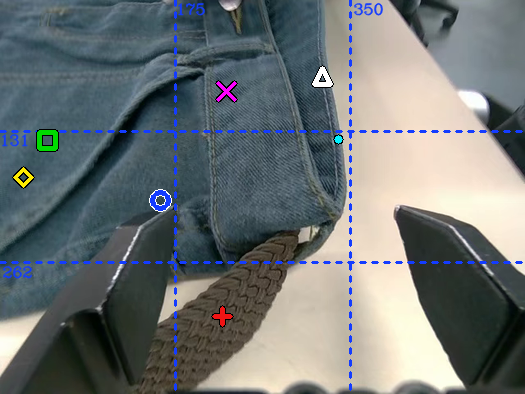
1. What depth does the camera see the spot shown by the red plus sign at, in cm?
9.9 cm
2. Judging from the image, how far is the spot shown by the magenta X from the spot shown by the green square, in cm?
9.5 cm
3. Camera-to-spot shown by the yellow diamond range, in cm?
15.0 cm
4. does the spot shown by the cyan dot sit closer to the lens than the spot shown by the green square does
yes
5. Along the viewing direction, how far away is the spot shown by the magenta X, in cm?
16.1 cm
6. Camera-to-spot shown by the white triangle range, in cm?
15.0 cm
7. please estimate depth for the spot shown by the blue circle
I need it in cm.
14.0 cm
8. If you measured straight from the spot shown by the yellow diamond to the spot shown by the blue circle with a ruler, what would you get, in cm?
6.9 cm
